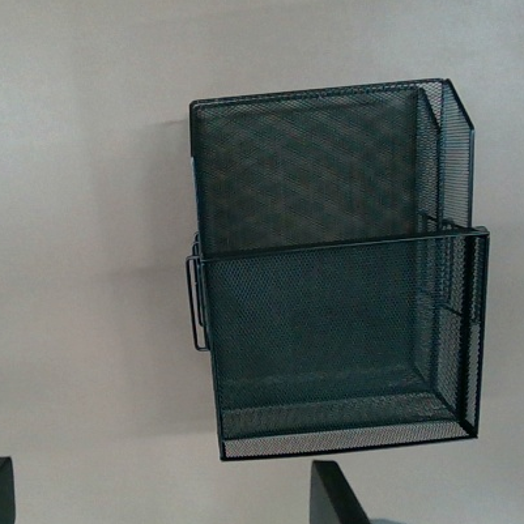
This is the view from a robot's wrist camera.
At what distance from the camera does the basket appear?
Looks like 58.1 centimetres.
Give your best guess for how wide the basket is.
Probably around 26.3 centimetres.
